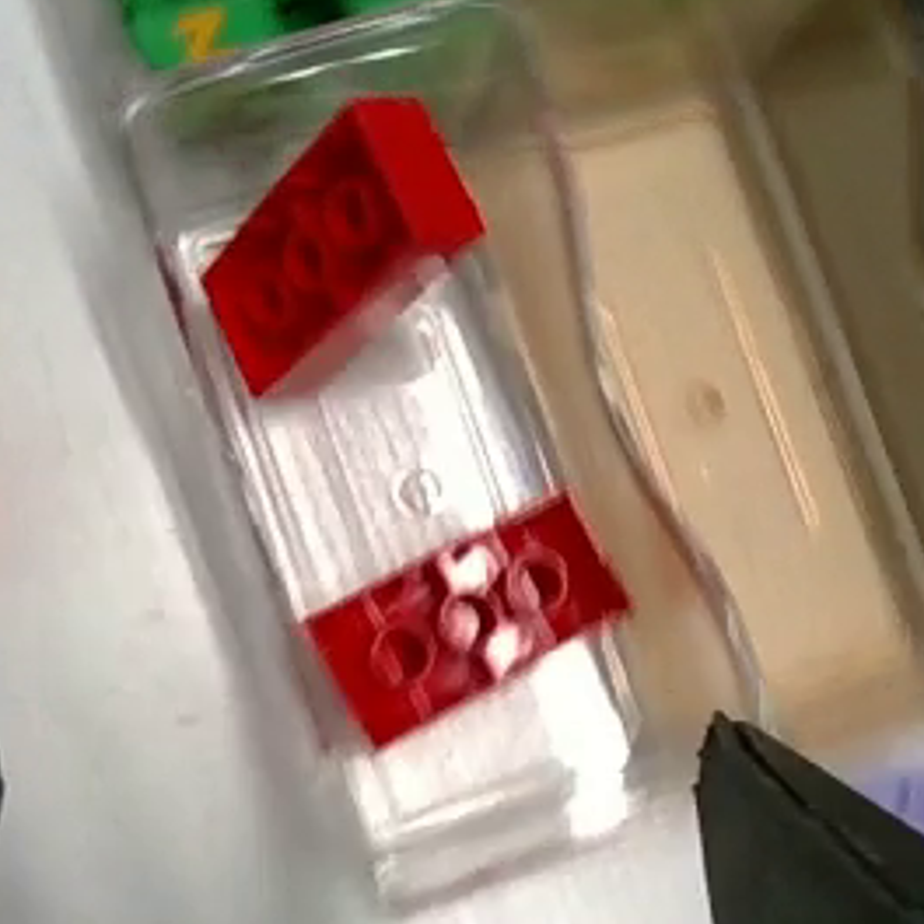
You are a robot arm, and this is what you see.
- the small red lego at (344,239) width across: 36mm
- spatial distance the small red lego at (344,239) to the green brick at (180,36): 61mm
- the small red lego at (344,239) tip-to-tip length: 60mm
